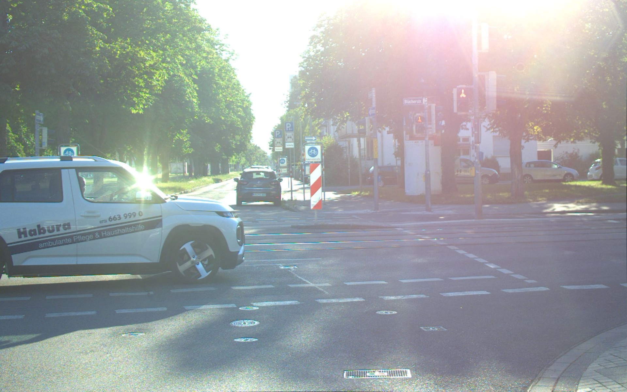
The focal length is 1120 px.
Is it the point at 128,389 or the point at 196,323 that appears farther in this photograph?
the point at 196,323

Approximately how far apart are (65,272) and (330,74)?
111ft

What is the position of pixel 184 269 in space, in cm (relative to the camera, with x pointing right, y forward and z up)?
(-155, 1370, -94)

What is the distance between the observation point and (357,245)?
1891 cm

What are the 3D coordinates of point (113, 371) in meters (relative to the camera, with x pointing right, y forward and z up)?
(-1.49, 8.42, -1.34)

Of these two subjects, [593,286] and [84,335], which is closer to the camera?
[84,335]

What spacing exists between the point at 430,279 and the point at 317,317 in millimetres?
3046

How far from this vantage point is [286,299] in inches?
482

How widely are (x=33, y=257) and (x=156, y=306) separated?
6.95 feet

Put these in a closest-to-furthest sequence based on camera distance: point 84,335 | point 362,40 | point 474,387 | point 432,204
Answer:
1. point 474,387
2. point 84,335
3. point 432,204
4. point 362,40

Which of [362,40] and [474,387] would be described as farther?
[362,40]

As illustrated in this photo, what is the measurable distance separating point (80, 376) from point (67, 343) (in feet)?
5.22

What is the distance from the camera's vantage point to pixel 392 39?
124ft

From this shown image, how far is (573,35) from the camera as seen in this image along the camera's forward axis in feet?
118

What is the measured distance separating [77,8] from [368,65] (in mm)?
13139

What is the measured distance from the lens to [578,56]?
105 feet

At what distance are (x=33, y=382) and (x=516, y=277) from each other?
24.3ft

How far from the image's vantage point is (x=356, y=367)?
27.9 ft

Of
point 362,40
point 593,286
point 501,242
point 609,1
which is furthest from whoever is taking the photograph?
point 362,40

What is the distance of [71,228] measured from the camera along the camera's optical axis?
1329cm

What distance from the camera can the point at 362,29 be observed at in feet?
143

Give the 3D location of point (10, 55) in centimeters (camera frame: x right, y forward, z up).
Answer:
(-963, 3584, 433)

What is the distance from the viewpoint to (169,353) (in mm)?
9214
